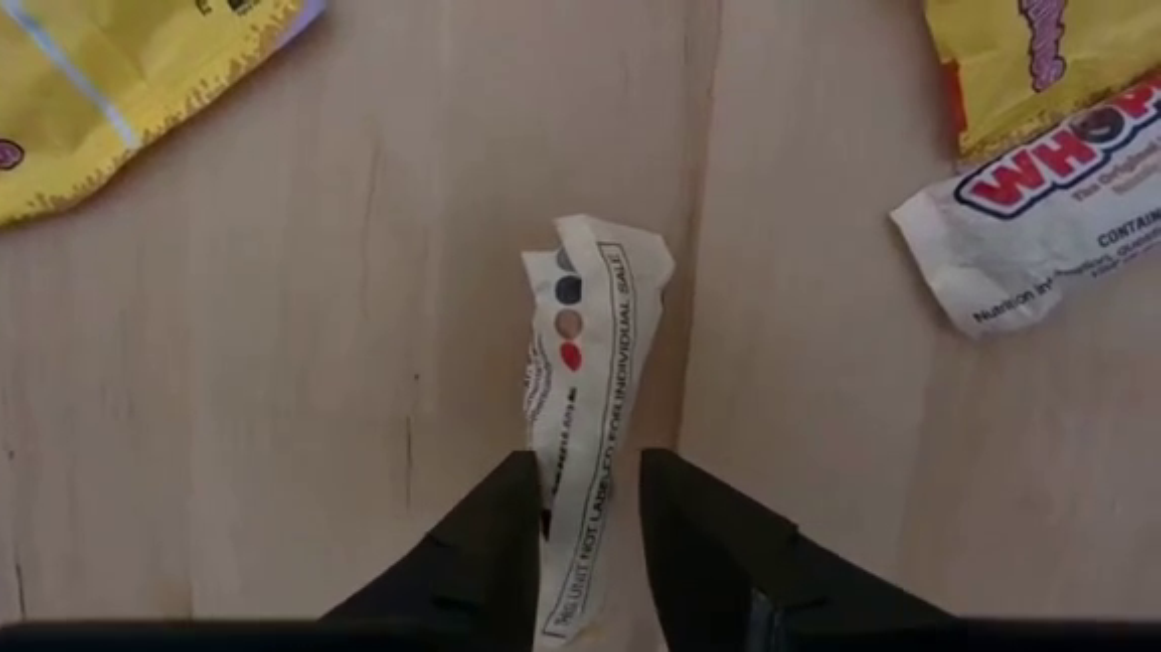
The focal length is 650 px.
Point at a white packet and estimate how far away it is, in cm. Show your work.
Location: (1029, 228)
Opposite edges: (1025, 145), (1090, 278)
Span in the image = √((1090 - 1025)² + (278 - 145)²) = 148 px
Physical span ≈ 2.5 cm
Distance = focal length × physical span / span in the image = 650 × 2.5 / 148 = 11.0 cm
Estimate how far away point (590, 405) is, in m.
0.098
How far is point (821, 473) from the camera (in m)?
0.126
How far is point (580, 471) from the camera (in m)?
0.099
